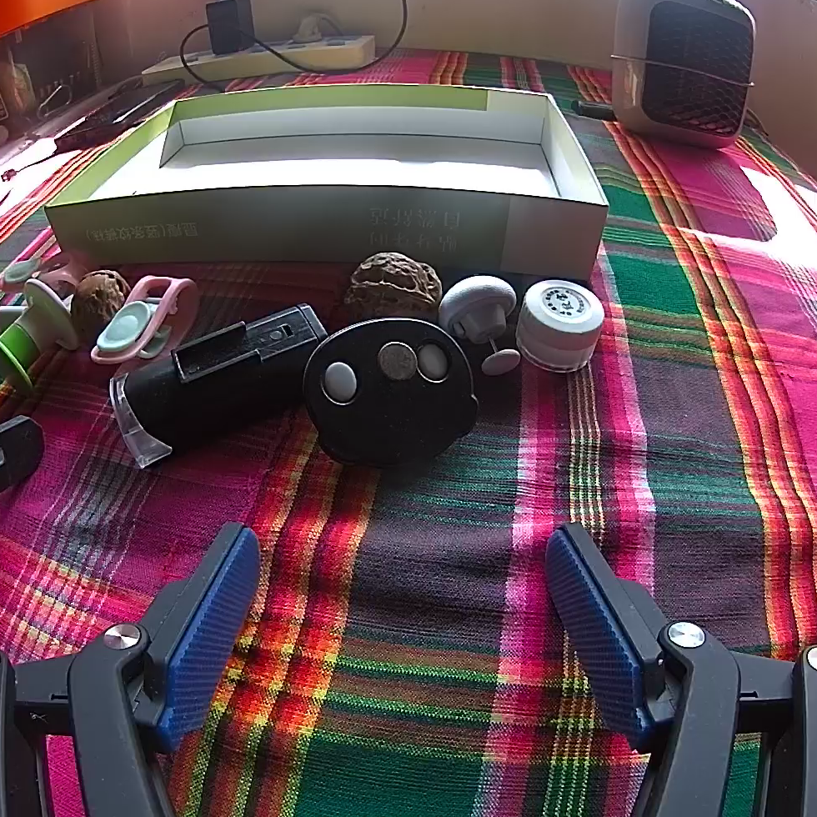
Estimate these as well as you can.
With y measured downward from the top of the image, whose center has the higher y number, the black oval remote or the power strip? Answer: The black oval remote.
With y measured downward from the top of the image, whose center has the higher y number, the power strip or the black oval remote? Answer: The black oval remote.
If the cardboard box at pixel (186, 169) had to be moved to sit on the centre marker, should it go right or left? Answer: Right.
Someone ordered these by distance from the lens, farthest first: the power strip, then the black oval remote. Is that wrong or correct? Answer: Correct.
